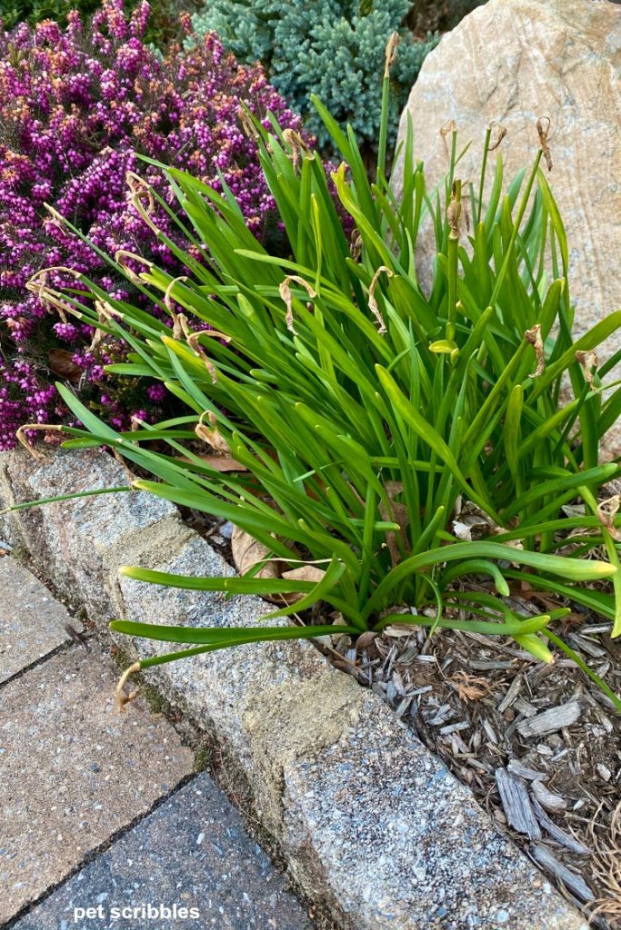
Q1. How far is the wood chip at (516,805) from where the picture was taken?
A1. 624 millimeters

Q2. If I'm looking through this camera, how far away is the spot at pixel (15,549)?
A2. 898 millimeters

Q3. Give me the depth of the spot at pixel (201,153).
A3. 920 millimeters

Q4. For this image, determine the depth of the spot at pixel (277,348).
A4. 719 millimeters

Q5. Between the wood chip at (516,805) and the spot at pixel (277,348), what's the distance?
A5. 320 millimeters

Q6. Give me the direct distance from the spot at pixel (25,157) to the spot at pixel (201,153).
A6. 145 millimeters

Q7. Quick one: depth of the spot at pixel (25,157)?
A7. 902 millimeters

